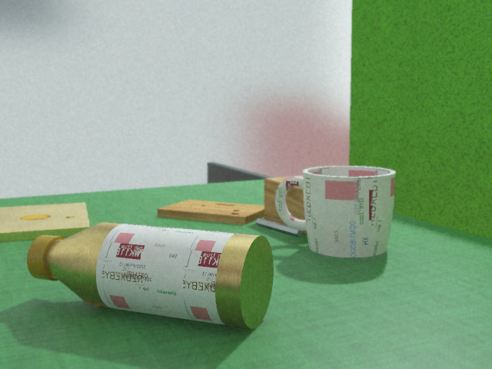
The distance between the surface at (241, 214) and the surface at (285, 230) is 7.6 cm.
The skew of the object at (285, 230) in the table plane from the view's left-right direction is 55°.
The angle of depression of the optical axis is 8°.
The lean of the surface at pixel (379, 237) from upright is 8°.
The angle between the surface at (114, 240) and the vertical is 52°.
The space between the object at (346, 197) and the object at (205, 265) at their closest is 13.7 cm.
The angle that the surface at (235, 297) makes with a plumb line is 2°.
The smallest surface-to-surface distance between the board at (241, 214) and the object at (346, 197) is 8.0 cm.
